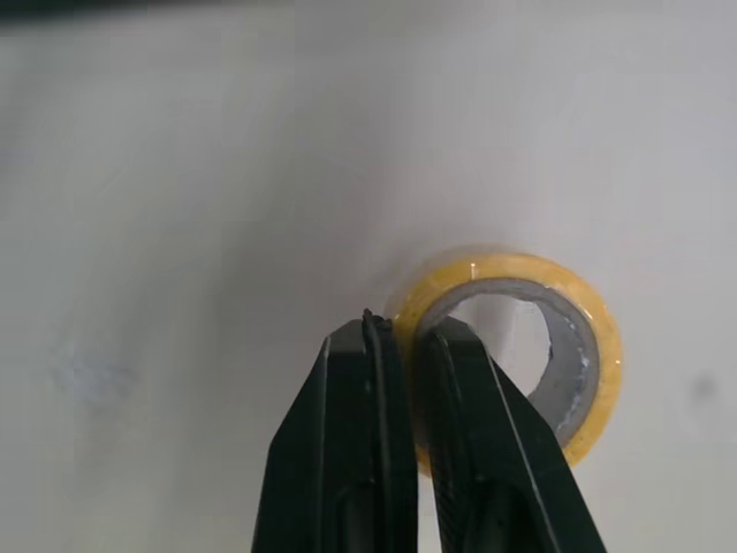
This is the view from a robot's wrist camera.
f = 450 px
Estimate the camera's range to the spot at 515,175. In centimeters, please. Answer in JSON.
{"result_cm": 12.5}

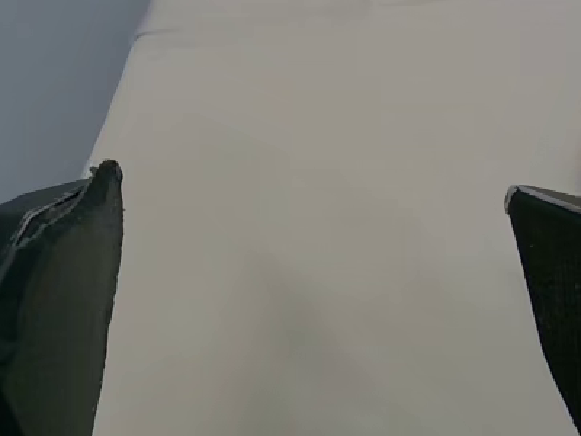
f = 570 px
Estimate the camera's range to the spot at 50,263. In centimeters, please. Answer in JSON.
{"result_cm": 6.5}

